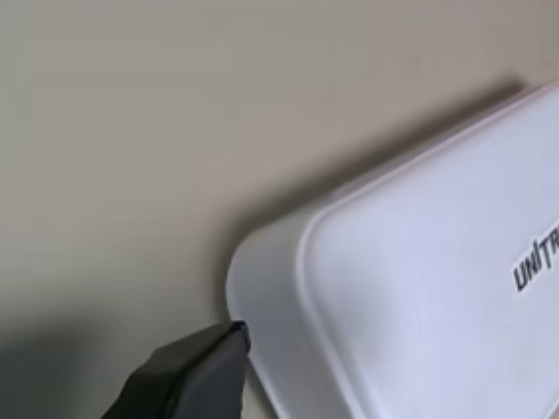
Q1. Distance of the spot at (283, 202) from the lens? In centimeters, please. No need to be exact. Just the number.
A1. 20

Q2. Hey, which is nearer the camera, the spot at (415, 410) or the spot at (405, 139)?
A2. spot at (415, 410)

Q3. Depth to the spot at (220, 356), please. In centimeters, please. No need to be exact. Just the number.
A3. 11

